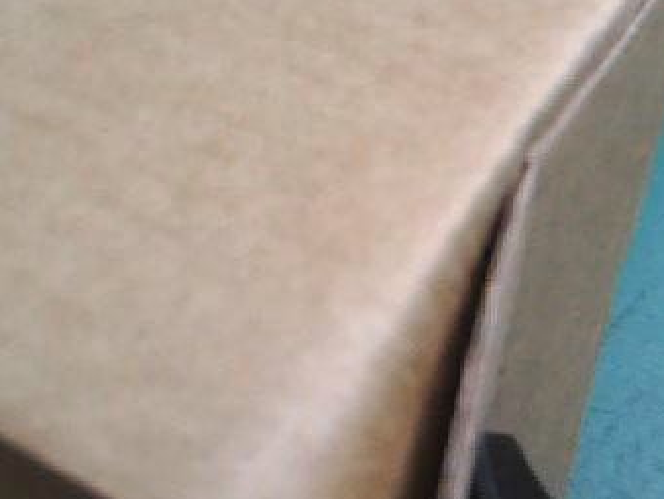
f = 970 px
From the lens, pixel column 653, row 419 is about 26.8 cm away.
Of pixel column 639, row 421 and pixel column 360, row 429, the one nearer the lens is pixel column 360, row 429.
From the viewpoint of this photo, pixel column 525, row 466 is 10.8 cm away.
Relative to the camera, pixel column 608, row 360 sits at a depth of 28.0 cm.
Of pixel column 476, row 498 and pixel column 647, row 340, the one sitting further away is pixel column 647, row 340.
